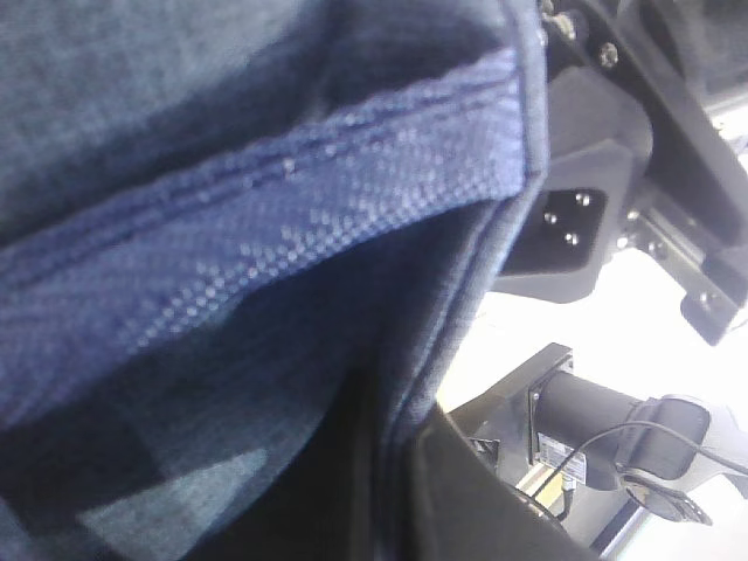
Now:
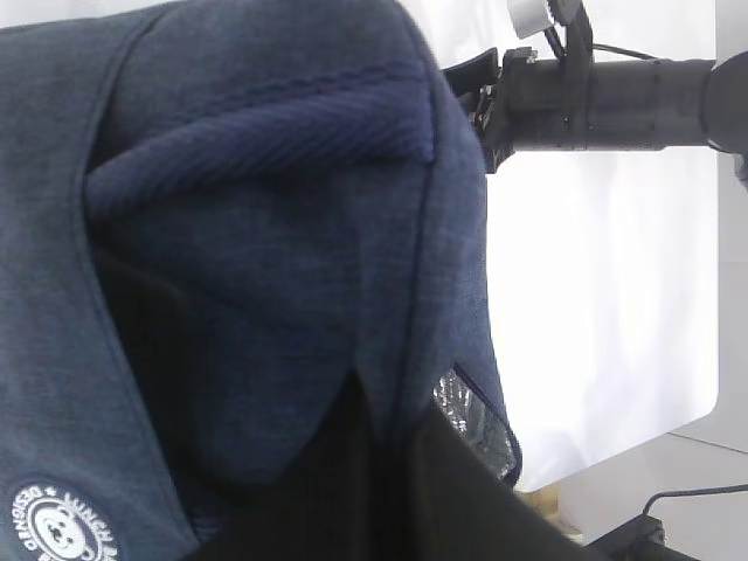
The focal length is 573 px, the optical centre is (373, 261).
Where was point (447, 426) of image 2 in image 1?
on the gripper
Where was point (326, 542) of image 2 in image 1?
on the gripper
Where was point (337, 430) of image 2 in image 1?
on the gripper
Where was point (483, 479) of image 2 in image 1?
on the gripper
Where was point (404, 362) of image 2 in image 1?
moved
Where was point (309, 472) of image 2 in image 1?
on the gripper
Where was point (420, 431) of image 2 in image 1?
on the gripper
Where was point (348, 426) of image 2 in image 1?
on the gripper
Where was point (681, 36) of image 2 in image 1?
out of view
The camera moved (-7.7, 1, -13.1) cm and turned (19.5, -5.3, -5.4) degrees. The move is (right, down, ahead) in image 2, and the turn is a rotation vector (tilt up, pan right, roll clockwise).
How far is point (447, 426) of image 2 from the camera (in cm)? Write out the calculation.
In image 1: it moves with the camera, so can't triangulate
Depth ~ 9.2 cm
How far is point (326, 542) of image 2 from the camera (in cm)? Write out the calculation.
In image 1: it moves with the camera, so can't triangulate
Depth ~ 6.3 cm
